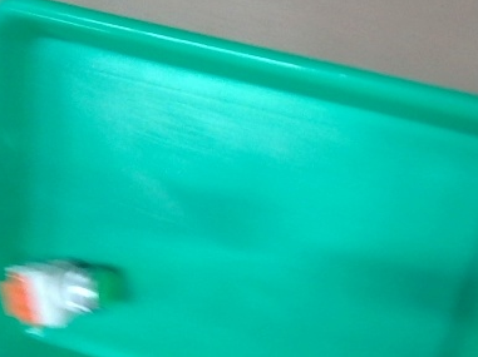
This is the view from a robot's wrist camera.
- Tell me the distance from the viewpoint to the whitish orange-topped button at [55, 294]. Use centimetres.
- Roughly 30.3 centimetres.
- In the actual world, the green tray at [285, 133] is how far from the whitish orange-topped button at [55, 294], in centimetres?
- It's about 17.6 centimetres.
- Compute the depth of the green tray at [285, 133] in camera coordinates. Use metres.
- Depth: 0.285 metres.
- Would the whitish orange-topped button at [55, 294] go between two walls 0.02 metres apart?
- No.
